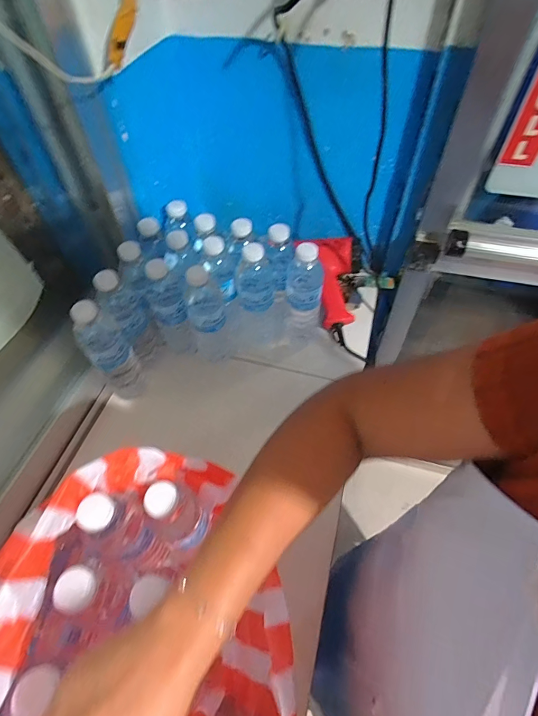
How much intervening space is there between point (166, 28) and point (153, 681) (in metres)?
0.79

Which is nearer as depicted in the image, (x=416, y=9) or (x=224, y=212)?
(x=416, y=9)

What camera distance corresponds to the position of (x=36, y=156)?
23.37 inches

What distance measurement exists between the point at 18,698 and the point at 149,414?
40.0 centimetres

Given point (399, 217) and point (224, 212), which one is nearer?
point (399, 217)

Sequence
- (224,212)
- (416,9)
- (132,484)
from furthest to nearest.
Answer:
1. (224,212)
2. (416,9)
3. (132,484)

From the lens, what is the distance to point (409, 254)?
2.270 feet

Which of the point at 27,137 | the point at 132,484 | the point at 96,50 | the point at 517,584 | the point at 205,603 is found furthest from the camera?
the point at 27,137

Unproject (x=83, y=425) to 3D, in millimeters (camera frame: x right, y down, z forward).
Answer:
(-301, 109, 609)

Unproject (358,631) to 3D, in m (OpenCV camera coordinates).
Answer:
(0.099, 0.303, 0.416)

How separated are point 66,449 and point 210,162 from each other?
58.1cm

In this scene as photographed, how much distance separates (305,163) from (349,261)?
0.20m

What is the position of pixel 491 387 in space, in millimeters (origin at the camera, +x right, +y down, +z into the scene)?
(135, 18, 228)

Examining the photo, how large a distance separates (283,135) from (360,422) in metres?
0.57

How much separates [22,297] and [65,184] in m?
0.26

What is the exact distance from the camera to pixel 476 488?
0.817ft

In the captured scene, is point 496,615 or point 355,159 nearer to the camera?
point 496,615

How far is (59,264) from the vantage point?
2.423 ft

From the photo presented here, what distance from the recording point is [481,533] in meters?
0.23

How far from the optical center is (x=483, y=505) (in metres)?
0.24

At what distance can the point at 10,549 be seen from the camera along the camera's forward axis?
1.057 feet

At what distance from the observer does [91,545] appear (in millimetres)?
378

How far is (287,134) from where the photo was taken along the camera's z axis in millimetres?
657
